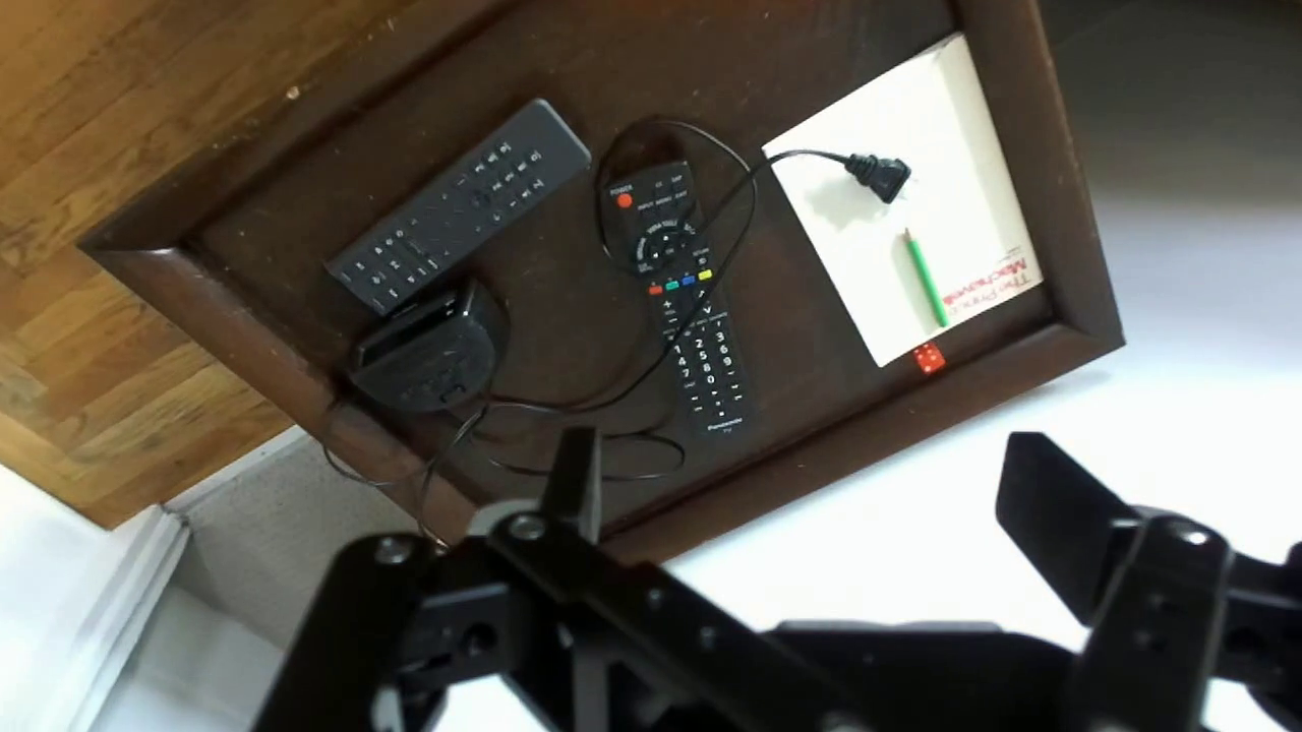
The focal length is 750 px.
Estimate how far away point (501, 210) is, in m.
0.427
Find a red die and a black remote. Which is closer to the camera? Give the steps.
Red die: at (929, 357), depth: about 52.9 cm
Black remote: at (531, 156), depth: about 40.8 cm
Depths: 40.8 < 52.9
Answer: black remote
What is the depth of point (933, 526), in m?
0.555
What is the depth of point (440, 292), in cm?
46.8
